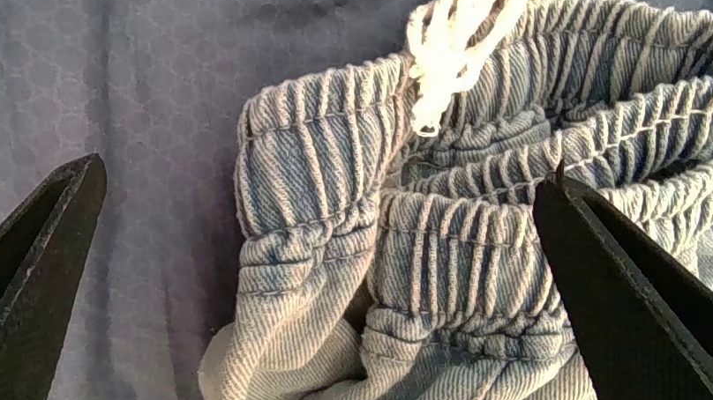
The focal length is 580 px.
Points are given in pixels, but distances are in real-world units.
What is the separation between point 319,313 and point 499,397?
0.058 metres

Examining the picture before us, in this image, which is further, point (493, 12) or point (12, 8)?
point (493, 12)

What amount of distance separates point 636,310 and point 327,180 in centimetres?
8.2

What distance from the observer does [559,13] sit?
0.196m

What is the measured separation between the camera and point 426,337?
0.176 metres

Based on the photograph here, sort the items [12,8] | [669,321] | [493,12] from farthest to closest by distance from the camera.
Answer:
[493,12], [12,8], [669,321]

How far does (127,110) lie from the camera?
152 mm

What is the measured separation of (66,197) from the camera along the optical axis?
0.095 m

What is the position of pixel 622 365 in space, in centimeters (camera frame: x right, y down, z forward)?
(4.0, 2.5, 9.4)

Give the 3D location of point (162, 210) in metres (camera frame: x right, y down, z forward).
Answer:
(-0.058, 0.003, 0.165)

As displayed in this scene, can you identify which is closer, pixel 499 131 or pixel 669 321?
pixel 669 321

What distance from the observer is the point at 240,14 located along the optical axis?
0.539 ft

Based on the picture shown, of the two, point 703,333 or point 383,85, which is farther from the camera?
point 383,85

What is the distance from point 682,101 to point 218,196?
137 millimetres

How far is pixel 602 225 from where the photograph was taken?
0.103 meters

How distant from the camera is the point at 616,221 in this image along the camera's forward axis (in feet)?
0.345

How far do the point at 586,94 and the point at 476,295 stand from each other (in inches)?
3.30

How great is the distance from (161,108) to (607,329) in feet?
0.398

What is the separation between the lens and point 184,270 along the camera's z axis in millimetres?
173

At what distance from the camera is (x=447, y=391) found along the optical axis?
171mm

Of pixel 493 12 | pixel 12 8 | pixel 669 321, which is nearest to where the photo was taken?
pixel 669 321

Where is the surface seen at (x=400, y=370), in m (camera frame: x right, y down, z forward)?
(0.012, 0.052, 0.176)

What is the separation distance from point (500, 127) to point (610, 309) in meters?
0.112
